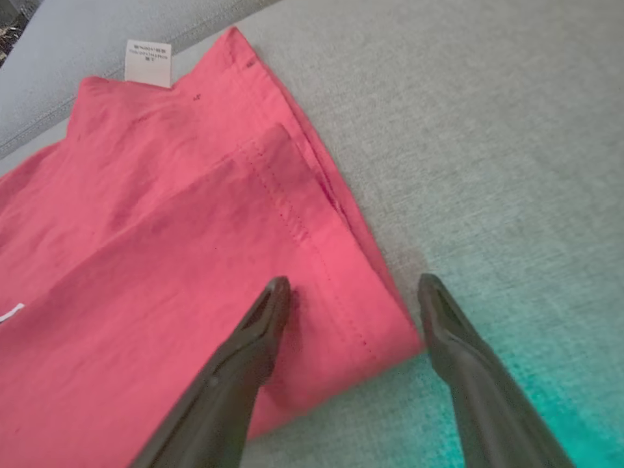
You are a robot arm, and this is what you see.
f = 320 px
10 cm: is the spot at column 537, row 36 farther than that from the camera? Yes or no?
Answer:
Yes
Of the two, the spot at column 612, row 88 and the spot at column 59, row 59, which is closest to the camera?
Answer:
The spot at column 612, row 88
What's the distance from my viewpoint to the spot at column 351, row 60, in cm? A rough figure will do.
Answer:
Roughly 17 cm
